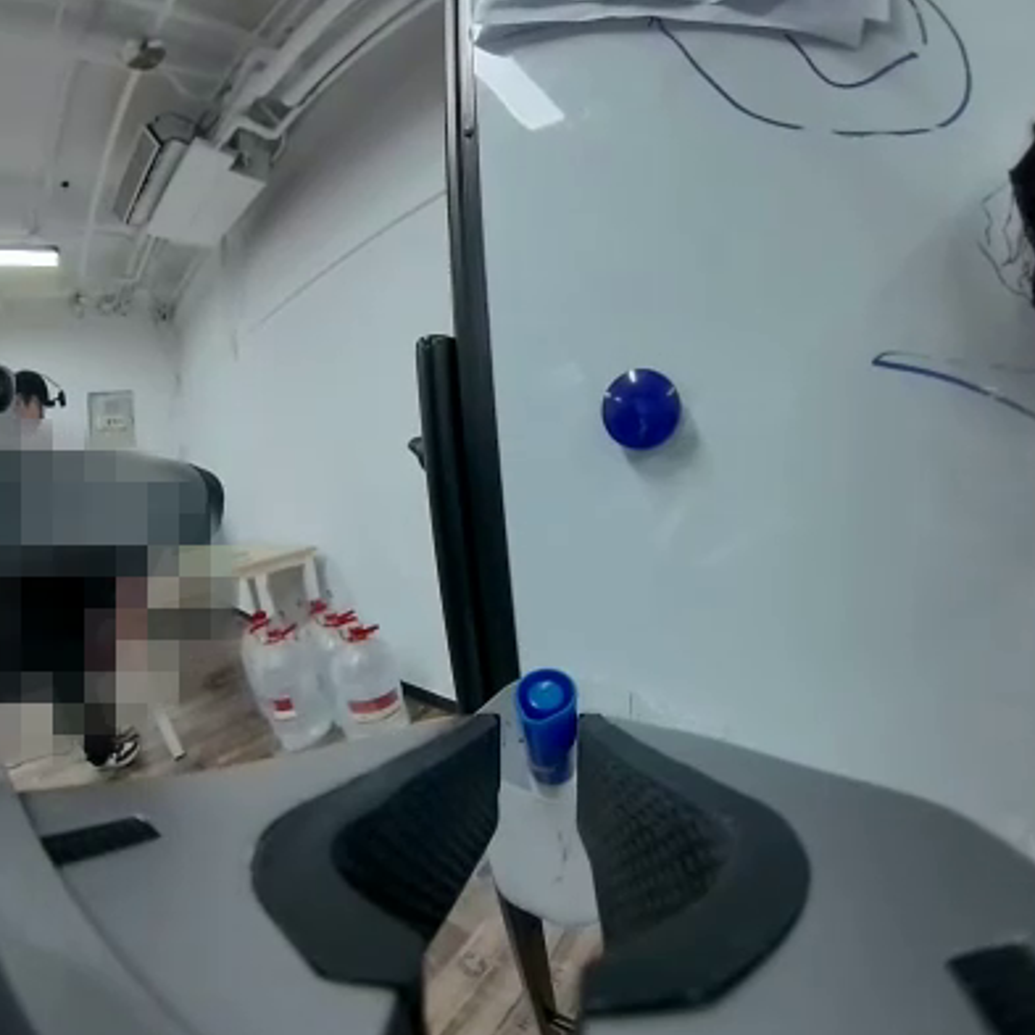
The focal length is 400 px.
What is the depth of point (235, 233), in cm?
217.4
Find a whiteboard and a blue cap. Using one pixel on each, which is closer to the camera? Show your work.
Whiteboard: pixel (846, 506), depth: about 11.3 cm
Blue cap: pixel (641, 404), depth: about 13.6 cm
Comparison: 11.3 < 13.6
Answer: whiteboard
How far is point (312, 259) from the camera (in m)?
1.725
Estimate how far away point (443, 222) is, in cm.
127.4
